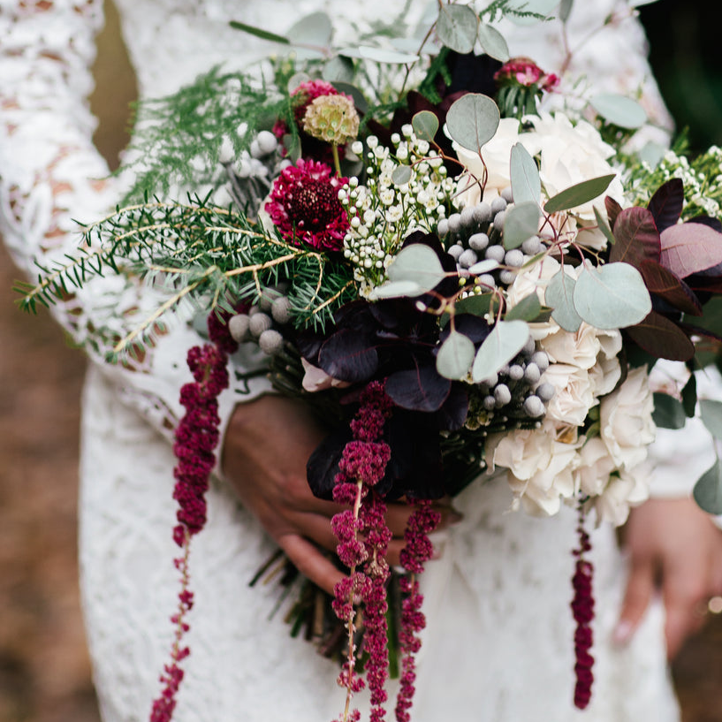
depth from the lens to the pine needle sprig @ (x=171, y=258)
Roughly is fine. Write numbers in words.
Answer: Nine hundred fifty-nine millimetres.
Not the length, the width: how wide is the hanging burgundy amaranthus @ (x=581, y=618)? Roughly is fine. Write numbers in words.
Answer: Twelve millimetres.
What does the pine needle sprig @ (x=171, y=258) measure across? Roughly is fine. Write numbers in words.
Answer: Fifty-seven millimetres.
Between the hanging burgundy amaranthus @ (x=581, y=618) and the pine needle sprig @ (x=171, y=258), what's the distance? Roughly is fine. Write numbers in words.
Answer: Three hundred forty-three millimetres.
